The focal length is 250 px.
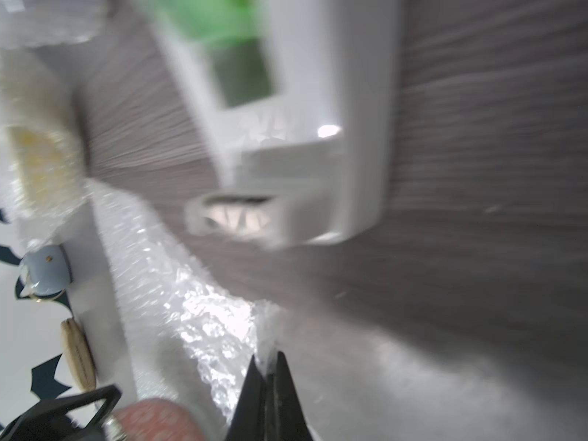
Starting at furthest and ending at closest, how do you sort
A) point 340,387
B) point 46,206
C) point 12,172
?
point 46,206, point 12,172, point 340,387

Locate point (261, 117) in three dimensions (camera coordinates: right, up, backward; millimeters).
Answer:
(-9, 26, -66)

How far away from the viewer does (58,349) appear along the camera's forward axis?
563 millimetres

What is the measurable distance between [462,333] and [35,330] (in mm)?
821

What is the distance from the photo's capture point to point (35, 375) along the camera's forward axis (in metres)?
0.53

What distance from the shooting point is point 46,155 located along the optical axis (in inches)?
7.88

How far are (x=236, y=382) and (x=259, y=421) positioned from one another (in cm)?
12.2

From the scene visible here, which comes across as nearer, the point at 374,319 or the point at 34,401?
the point at 374,319

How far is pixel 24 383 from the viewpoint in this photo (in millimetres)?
519

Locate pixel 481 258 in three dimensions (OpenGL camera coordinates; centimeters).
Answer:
(5.1, -1.0, -7.3)

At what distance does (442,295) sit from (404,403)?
4.7 cm

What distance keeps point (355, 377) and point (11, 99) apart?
0.967 feet

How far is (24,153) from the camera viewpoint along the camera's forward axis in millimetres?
186

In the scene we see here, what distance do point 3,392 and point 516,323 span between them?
883 mm

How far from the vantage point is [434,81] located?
68mm

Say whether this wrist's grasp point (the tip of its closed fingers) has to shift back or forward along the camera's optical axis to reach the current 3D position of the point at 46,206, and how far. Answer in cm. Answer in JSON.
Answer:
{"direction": "forward", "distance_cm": 12.0}

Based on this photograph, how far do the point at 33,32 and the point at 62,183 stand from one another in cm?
13.7

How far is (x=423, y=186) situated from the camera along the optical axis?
0.249 feet

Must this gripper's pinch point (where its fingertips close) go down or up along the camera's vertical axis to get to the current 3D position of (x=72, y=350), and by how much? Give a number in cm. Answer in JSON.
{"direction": "down", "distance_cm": 20.3}

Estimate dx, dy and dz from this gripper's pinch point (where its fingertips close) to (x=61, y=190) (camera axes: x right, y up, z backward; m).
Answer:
(-0.220, 0.078, -0.128)

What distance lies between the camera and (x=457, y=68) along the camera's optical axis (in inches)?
2.56

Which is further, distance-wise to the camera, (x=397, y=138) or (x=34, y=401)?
(x=34, y=401)

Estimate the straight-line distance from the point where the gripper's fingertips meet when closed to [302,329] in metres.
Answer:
0.03

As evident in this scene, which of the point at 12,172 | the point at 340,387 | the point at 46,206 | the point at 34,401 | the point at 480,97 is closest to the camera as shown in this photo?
the point at 480,97

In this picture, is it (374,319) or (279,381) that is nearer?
(279,381)

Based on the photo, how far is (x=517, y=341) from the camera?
0.07 m

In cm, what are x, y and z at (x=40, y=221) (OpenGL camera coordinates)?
(-25.1, -0.1, -22.4)
